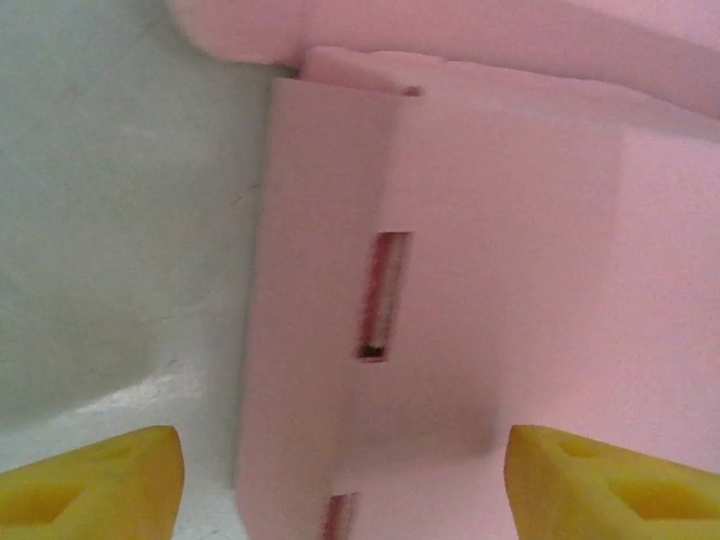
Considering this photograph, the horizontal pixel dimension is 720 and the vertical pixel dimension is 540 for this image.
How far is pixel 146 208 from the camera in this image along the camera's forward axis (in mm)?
93

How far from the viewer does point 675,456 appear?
0.14m

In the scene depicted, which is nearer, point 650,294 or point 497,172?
point 497,172

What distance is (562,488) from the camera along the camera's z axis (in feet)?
0.24

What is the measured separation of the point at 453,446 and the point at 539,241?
0.129ft

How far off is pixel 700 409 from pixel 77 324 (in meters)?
0.15

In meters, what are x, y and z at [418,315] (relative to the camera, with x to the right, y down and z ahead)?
(0.009, 0.007, 0.076)

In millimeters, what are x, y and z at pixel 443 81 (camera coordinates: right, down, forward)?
(12, -28, 74)

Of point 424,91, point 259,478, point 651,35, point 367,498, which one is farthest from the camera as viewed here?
point 651,35

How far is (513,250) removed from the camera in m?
0.08

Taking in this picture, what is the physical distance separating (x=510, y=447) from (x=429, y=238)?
0.149ft

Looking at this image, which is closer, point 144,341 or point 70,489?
point 70,489

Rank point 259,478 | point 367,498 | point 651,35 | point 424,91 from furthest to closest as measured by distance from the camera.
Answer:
point 651,35 → point 259,478 → point 367,498 → point 424,91

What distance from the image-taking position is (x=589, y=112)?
0.09 m

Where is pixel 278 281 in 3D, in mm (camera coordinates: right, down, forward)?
(-15, 2, 92)

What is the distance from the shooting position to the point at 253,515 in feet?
0.37

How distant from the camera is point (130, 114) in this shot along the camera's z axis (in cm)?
8.6

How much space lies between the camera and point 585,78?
133 millimetres

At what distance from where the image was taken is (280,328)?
93 mm

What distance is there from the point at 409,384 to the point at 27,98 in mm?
77

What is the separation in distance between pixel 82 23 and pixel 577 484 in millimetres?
102

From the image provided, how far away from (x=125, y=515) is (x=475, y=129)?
73 millimetres

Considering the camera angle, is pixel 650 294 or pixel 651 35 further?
pixel 651 35
